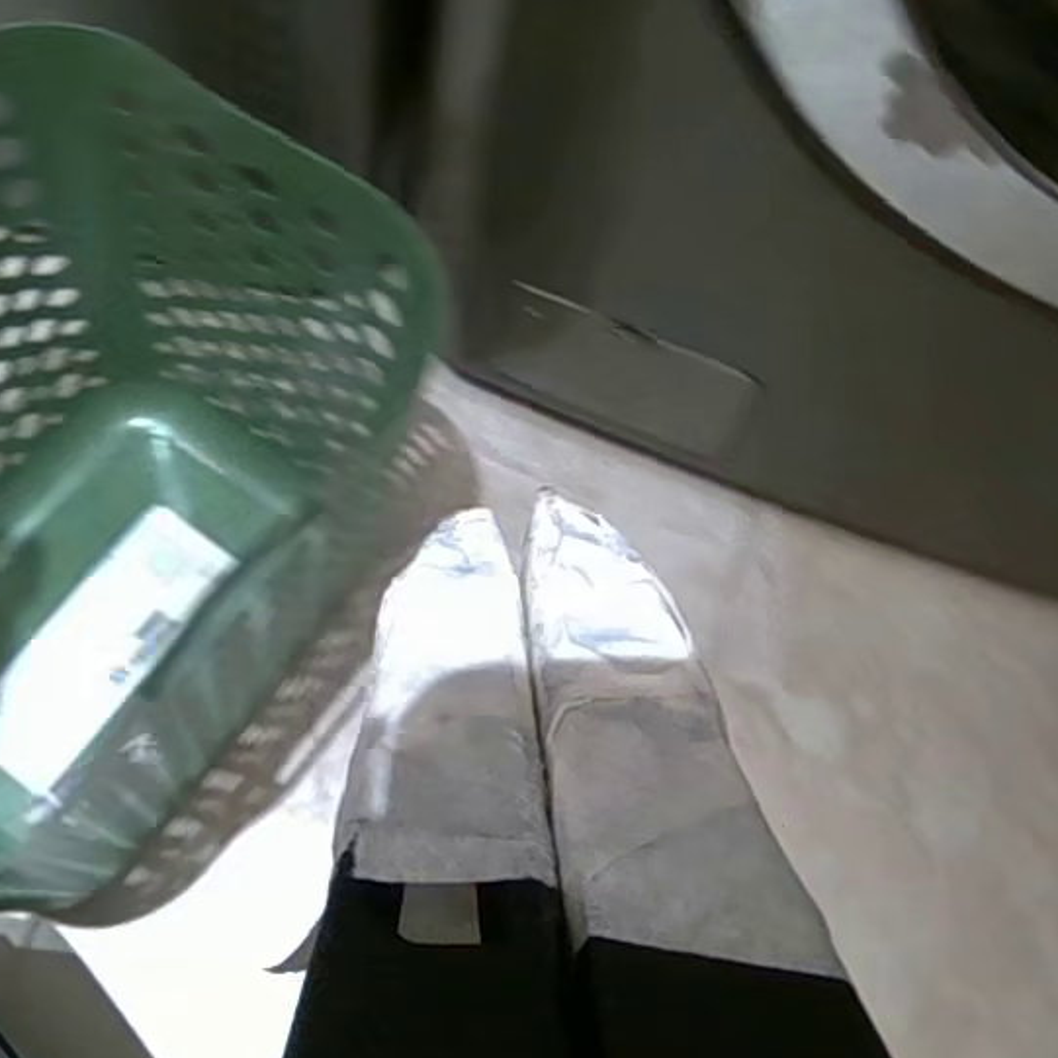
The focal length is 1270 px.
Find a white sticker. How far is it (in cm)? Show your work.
Location: (38, 722)
Edge pixels: (0, 765), (192, 528)
Size in the image = √((192 − 0)² + (765 − 528)²) = 305 px
True size ≈ 19.2 cm
Depth = focal length × true size ÷ size in the image = 1270 × 19.2 ÷ 305 = 79.9 cm
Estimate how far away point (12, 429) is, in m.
0.778
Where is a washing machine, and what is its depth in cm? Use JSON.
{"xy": [1055, 218], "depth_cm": 49.1}
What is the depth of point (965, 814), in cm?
78.2
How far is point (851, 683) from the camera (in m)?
0.806
